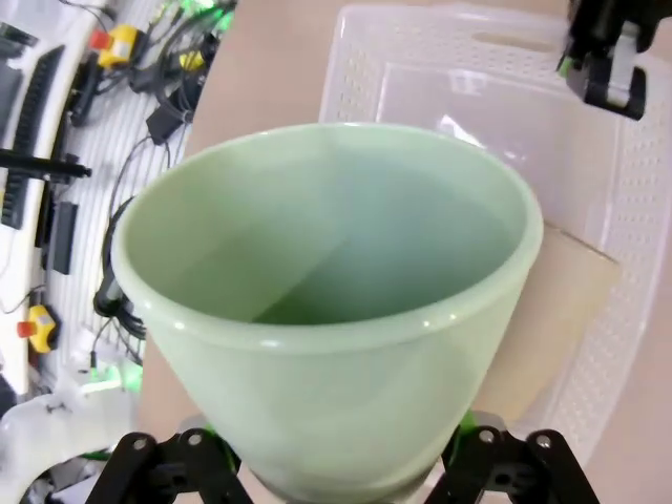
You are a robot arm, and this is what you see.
How far off is the spot at 611,417 from whoever took this picture? Answer: 0.236 m
For this image, determine the depth of the spot at 200,234. Answer: 0.102 m
Assess if the spot at 194,14 is at a larger distance from the camera than the basket at pixel 630,189. Answer: yes
Give the depth of the spot at 605,360 relative to the camera. Answer: 0.239 m
Could you figure out which of the spot at 290,293 and the spot at 68,66 is farther away? Answer: the spot at 68,66
Distance of the spot at 125,102 from the lens? Answer: 0.602 m
How far is the basket at pixel 630,189 located from the spot at 194,14? Answer: 0.649 m
